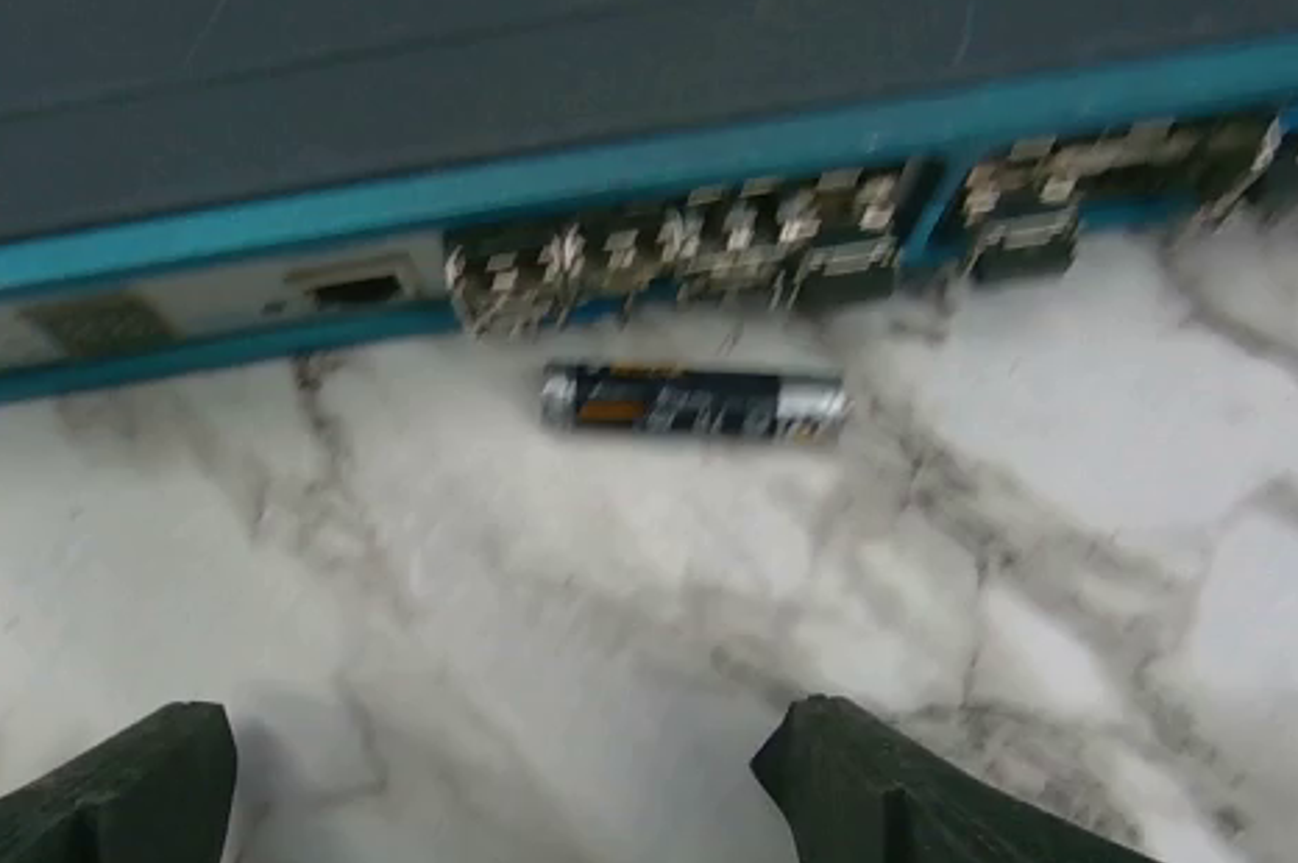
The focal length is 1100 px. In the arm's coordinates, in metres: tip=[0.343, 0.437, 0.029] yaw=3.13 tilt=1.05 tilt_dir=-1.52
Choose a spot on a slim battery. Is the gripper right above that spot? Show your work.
Slim battery: pixel (650, 399)
Where the gripper would land: (513, 731)
Error right in the picture ≈ 0.020 m
Error up in the picture ≈ 0.045 m
Picture right, in the arm's axes = (cos(yaw), sin(yaw)) = (cos(3.13), sin(3.13)) = (-1.000, 0.012)
Picture up, in the arm's axes = (-sin(yaw), cos(yaw)) = (-0.012, -1.000)
Move = error right × picture right + error up × picture up = 0.020 × (-1.000, 0.012) + 0.045 × (-0.012, -1.000) = (-0.021, -0.045) m
Target = tip + move = (0.343, 0.437) + (-0.021, -0.045) = (0.322, 0.392) m
Distance to move = √((-0.021)² + (-0.045)²) = 0.050 m
Lined up (within 0.02 m)? 0.050 ≥ 0.02, so no
